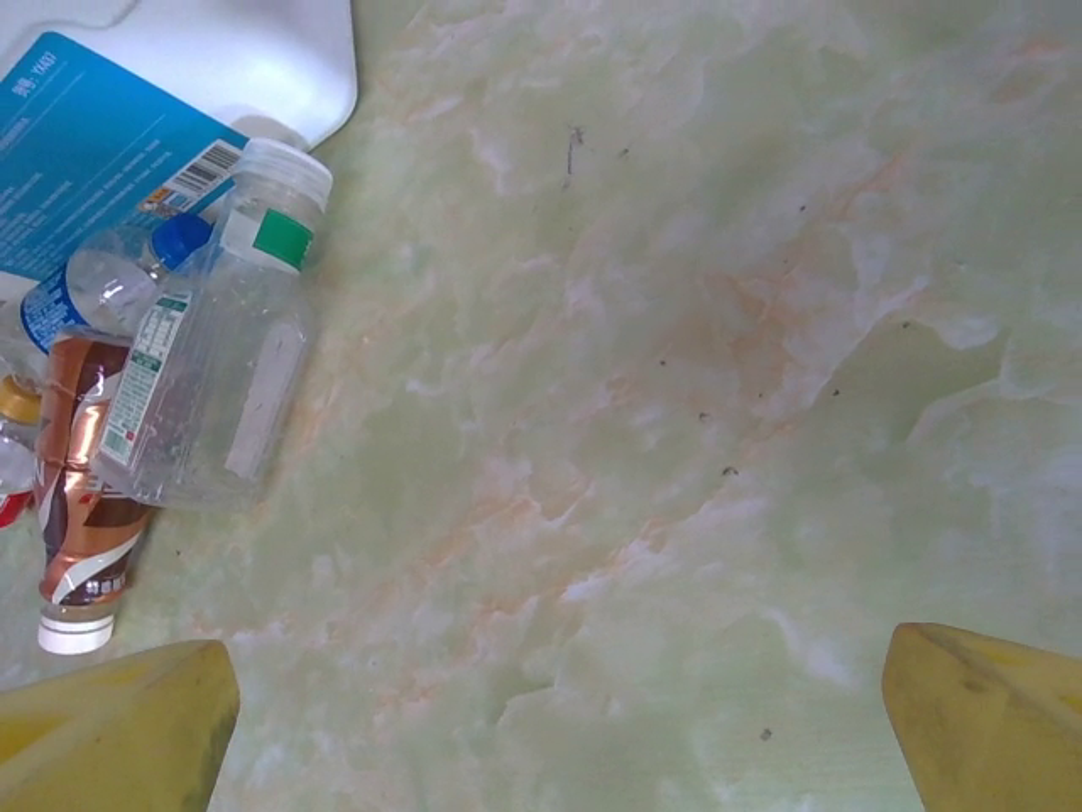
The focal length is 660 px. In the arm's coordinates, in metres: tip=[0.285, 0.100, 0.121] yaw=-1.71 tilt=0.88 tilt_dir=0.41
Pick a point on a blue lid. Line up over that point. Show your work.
Blue lid: at (186, 232)
Where the gripper would land: (771, 626)
Error right in the picture ≈ -0.262 m
Error up in the picture ≈ 0.193 m
Picture right, in the arm's axes = (cos(yaw), sin(yaw)) = (cos(-1.71), sin(-1.71)) = (-0.139, -0.990)
Picture up, in the arm's axes = (-sin(yaw), cos(yaw)) = (0.990, -0.139)
Move = error right * picture right + error up * picture up = -0.262 * (-0.139, -0.990) + 0.193 * (0.990, -0.139) = (0.227, 0.233) m
Goal = tip + move = (0.285, 0.100) + (0.227, 0.233) = (0.512, 0.333) m
Length of the move = sqrt(0.227^2 + 0.233^2) = 0.325 m
Already lined up (within 0.02 m)? 0.325 >= 0.02, so no
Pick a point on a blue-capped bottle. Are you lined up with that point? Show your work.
Blue-capped bottle: at (103, 288)
Where the gripper would land: (771, 626)
Error right in the picture ≈ -0.311 m
Error up in the picture ≈ 0.170 m
Picture right, in the arm's axes = (cos(yaw), sin(yaw)) = (cos(-1.71), sin(-1.71)) = (-0.139, -0.990)
Picture up, in the arm's axes = (-sin(yaw), cos(yaw)) = (0.990, -0.139)
Move = error right * picture right + error up * picture up = -0.311 * (-0.139, -0.990) + 0.170 * (0.990, -0.139) = (0.212, 0.284) m
Goal = tip + move = (0.285, 0.100) + (0.212, 0.284) = (0.497, 0.384) m
Length of the move = sqrt(0.212^2 + 0.284^2) = 0.354 m
Lined up (within 0.02 m)? 0.354 >= 0.02, so no
